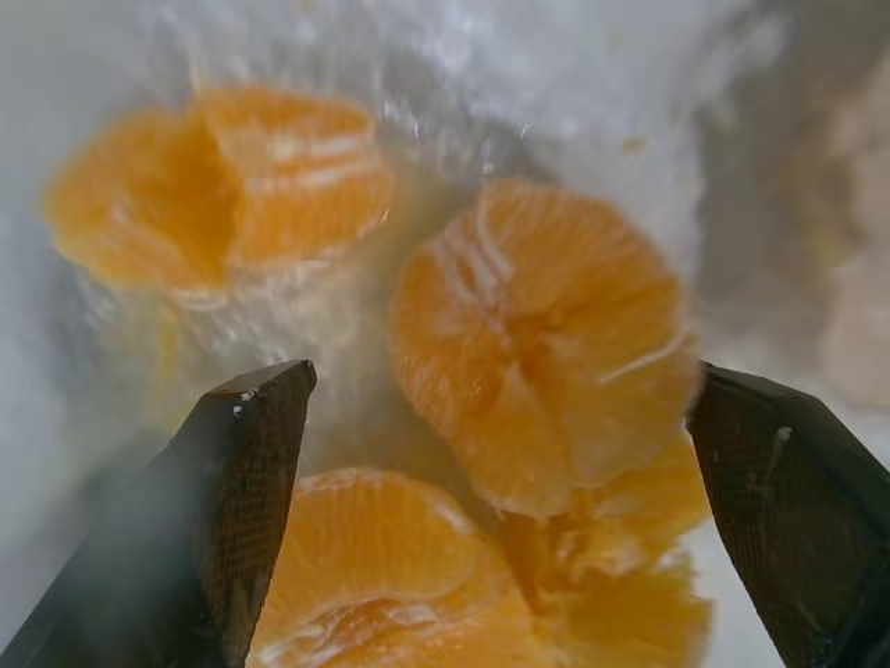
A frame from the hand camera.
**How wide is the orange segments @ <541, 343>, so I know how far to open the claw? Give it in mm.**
50 millimetres

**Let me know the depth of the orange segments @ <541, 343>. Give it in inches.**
3.8 inches

